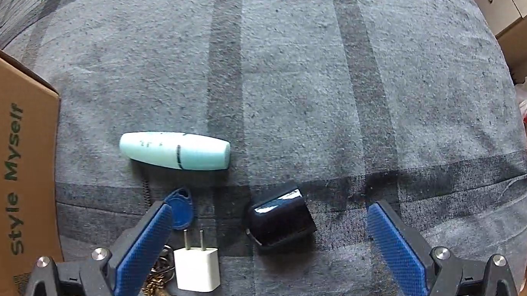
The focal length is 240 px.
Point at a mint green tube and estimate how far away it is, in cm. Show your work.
Pixel: (174, 151)
Edges: (172, 169), (176, 132)
Span in the image = √((176 − 172)² + (169 − 132)²) = 37 px
Physical span ≈ 2.5 cm
Depth = focal length × physical span / span in the image = 240 × 2.5 / 37 = 16.2 cm
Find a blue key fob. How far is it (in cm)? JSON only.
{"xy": [180, 208], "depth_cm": 16.0}
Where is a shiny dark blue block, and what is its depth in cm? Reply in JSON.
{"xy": [280, 220], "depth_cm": 13.2}
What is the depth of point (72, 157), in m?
0.163
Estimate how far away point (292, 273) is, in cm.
15.0
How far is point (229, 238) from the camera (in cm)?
15.7
